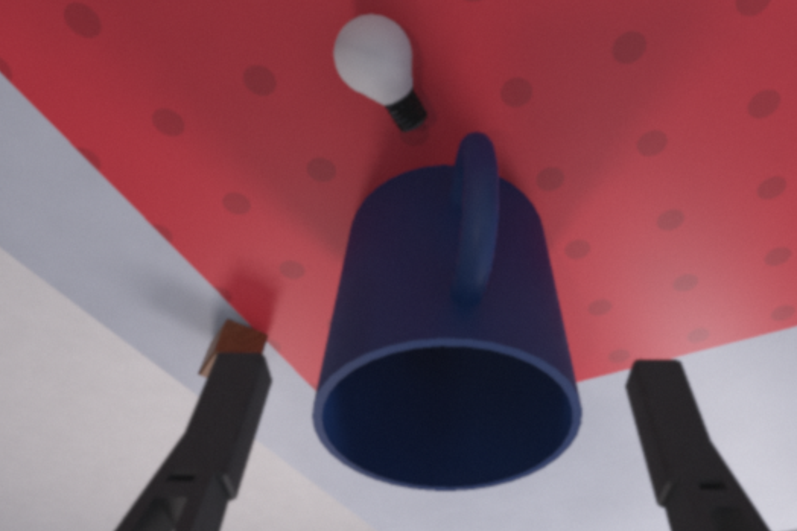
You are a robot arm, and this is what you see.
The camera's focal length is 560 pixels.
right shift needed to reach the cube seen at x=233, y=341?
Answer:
No.
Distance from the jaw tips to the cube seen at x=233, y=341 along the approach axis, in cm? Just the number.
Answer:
10.4
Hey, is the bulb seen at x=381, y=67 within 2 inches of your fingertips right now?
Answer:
No.
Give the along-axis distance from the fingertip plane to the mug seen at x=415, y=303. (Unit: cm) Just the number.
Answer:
4.4
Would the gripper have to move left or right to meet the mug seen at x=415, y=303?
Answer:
left
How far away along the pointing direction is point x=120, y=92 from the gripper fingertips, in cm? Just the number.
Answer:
11.7
